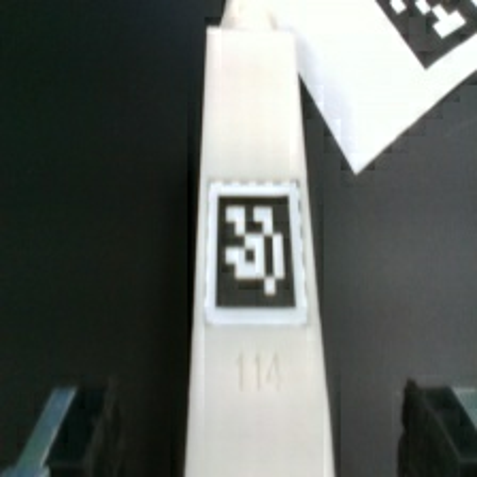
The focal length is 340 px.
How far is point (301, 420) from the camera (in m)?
0.073
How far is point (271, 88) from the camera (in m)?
0.109
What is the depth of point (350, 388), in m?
0.109
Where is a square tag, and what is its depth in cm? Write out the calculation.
Location: (254, 271)
Edges: (207, 254), (301, 254)
Apparent span = 301 - 207 = 94 px
Real span ≈ 2.4 cm
Depth = focal length · real span / apparent span = 340 · 2.4 / 94 = 8.7 cm
